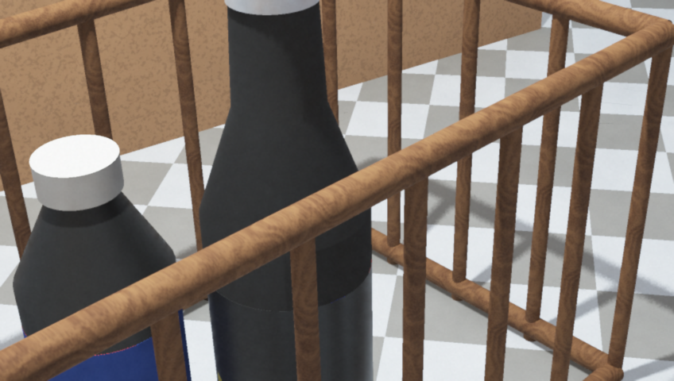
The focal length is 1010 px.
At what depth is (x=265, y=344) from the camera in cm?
34.6

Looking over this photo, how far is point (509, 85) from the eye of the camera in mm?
754

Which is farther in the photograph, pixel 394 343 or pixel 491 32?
pixel 491 32

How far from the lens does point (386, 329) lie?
0.509 meters

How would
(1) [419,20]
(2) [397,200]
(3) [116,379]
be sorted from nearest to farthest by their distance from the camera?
1. (3) [116,379]
2. (2) [397,200]
3. (1) [419,20]

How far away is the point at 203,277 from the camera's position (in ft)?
0.817

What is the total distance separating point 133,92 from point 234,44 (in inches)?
14.29

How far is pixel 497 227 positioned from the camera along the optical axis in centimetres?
34.9

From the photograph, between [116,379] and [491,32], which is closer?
[116,379]

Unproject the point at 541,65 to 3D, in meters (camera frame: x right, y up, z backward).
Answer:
(0.159, 0.097, -0.783)

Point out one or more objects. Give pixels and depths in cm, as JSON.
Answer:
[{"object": "bottle", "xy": [88, 252], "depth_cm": 34.3}]

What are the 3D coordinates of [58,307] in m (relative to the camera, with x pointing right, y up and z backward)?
(-0.095, -0.040, -0.344)

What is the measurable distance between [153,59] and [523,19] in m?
0.329

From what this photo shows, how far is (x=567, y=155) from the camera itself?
0.660 m

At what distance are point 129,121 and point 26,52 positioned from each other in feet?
0.283

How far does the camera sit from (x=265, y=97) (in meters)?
0.313

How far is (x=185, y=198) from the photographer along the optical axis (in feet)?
2.047

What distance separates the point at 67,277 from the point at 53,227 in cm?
1.8
